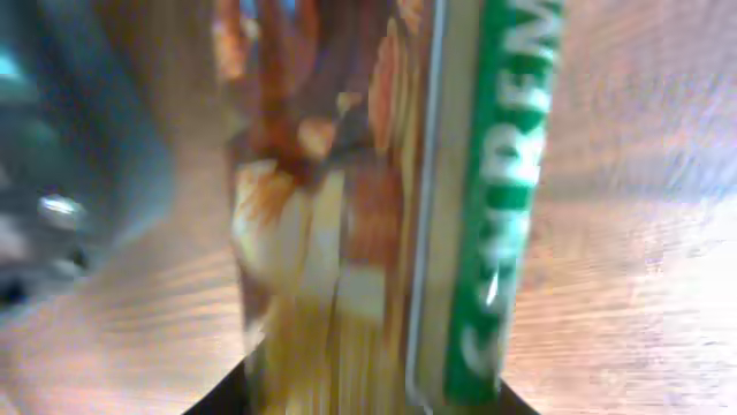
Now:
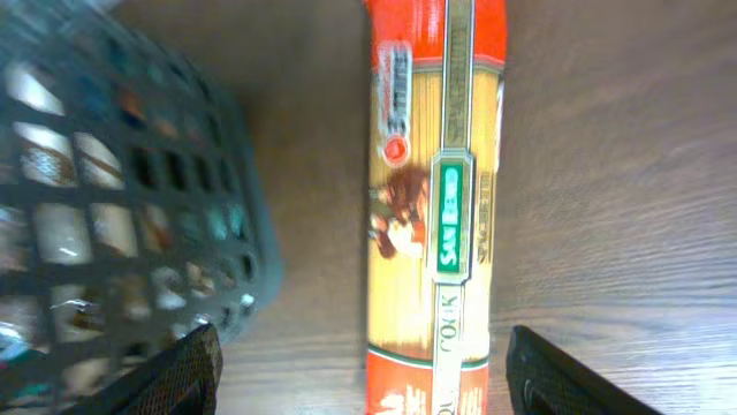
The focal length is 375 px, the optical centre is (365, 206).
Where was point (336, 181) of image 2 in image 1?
out of view
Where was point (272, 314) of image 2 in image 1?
[179, 226]
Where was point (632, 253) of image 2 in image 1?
out of view
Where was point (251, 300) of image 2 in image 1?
[77, 209]
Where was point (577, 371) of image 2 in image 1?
on the gripper
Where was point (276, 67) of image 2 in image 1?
out of view
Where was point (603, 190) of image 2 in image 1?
out of view
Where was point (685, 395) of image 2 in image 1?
out of view
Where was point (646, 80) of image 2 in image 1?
out of view
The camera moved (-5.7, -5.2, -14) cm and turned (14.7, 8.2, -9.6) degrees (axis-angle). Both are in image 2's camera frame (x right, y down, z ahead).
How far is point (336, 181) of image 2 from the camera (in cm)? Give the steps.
Match in image 1: out of view, so can't triangulate
Estimated depth ≈ 29.8 cm
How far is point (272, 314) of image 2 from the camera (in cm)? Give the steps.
Match in image 1: (179, 226)
Lens distortion: small
With the camera's turn undone = (179, 226) rotated by (-14.7, -8.2, 9.6) degrees = (88, 291)
Shift in x = 88 - 272 = -184 px
Pixels from centre = 88 - 365 = -277 px
Depth = (focal length · move right - pixels from centre · move ahead) / shift = (375 · (-5.7) - (-277) · (-14)) / (-184) = (-2137.5 - 3878) / (-184) = -6015.5 / (-184) = 32.7 cm
